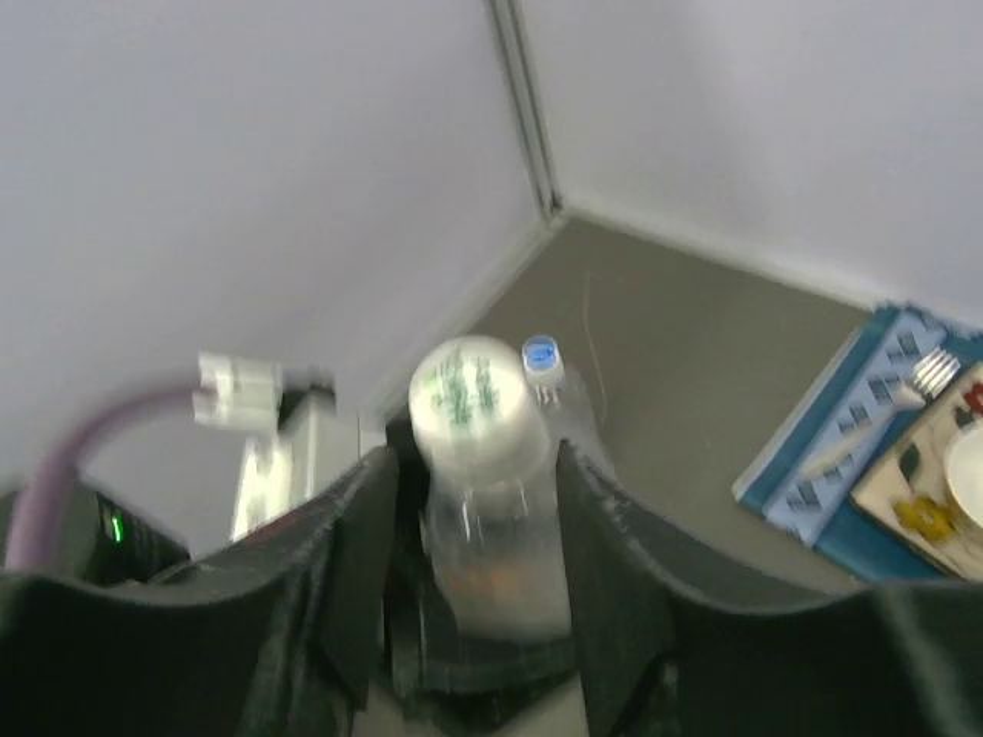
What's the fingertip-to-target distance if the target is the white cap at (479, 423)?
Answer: 1.3 centimeters
